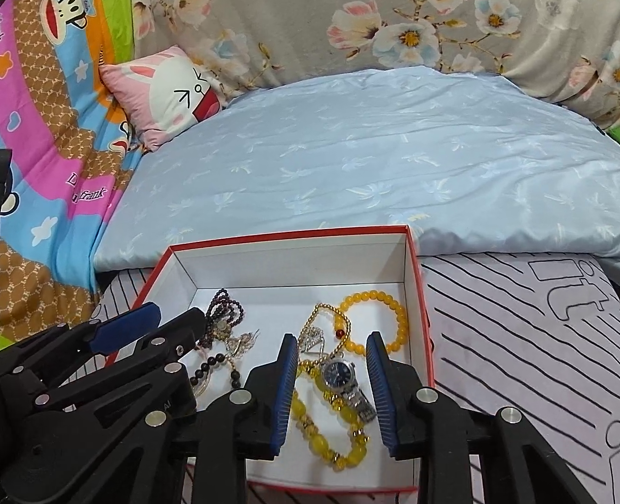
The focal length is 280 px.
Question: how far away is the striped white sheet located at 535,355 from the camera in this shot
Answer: 16.3 centimetres

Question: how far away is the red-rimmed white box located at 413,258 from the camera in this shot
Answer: 18.7 centimetres

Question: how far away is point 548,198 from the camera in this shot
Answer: 25.7 centimetres

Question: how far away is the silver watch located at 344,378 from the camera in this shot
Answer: 18.1 centimetres

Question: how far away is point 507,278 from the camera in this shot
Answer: 22.3 centimetres

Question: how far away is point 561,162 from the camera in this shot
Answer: 31.8 centimetres

